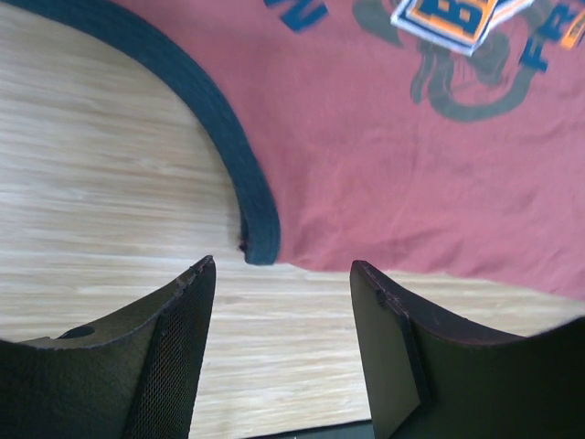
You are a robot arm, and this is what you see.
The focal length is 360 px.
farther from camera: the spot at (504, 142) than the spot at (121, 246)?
Yes
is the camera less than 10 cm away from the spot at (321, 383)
No
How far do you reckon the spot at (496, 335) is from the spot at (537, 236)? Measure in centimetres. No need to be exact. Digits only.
27
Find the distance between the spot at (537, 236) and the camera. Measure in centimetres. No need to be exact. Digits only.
29
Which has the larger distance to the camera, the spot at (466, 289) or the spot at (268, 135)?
spot at (466, 289)
